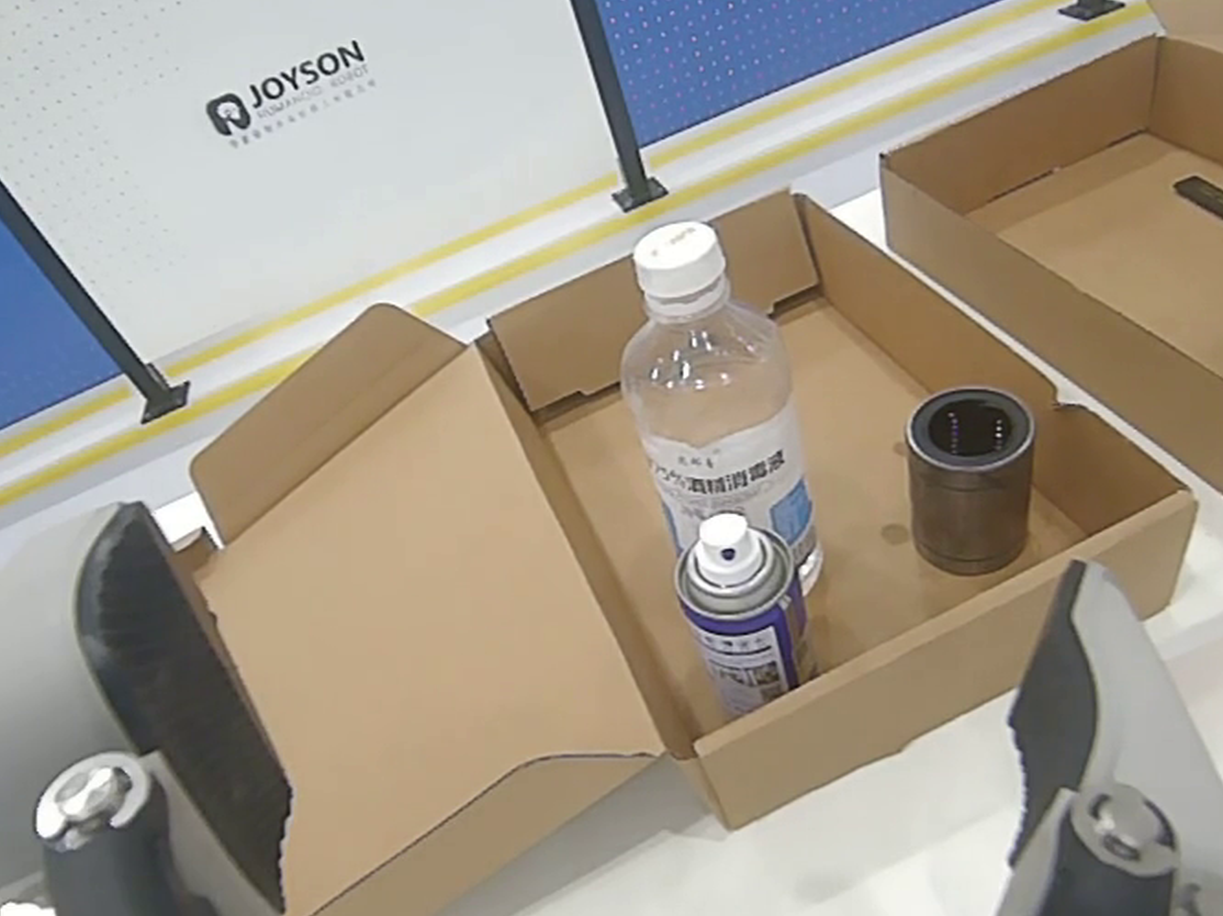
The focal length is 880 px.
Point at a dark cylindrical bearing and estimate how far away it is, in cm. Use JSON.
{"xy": [972, 476], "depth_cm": 35.1}
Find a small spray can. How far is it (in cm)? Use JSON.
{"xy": [744, 621], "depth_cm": 30.6}
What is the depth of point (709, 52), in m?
2.336
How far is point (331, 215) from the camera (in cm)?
234.1
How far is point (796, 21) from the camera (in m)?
2.338
